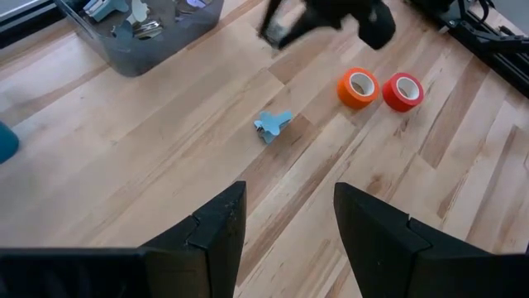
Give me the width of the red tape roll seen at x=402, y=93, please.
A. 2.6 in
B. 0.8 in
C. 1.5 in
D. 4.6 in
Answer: A. 2.6 in
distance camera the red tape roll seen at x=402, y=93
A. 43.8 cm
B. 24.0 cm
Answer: A. 43.8 cm
